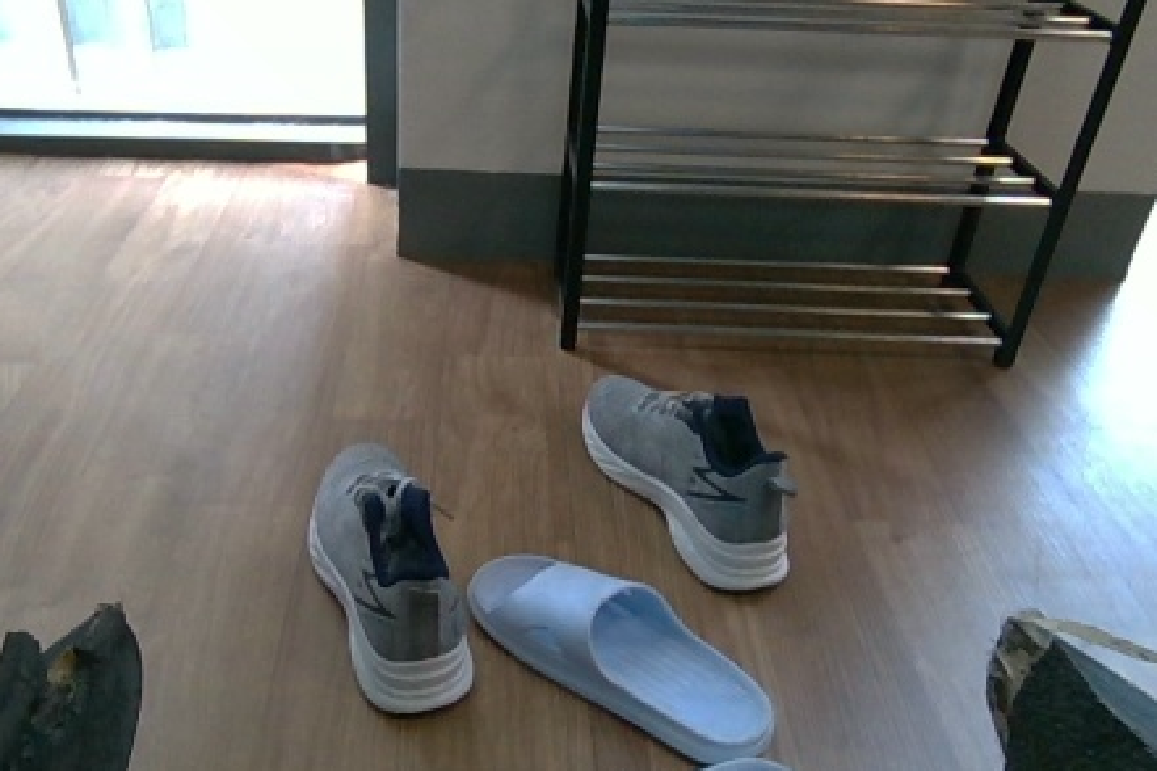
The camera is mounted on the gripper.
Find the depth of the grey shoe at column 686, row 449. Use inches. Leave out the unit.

33.7

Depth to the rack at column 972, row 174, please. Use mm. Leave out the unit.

1271

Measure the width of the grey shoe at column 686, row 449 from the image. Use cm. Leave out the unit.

10.2

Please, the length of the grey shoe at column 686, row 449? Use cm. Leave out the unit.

21.7

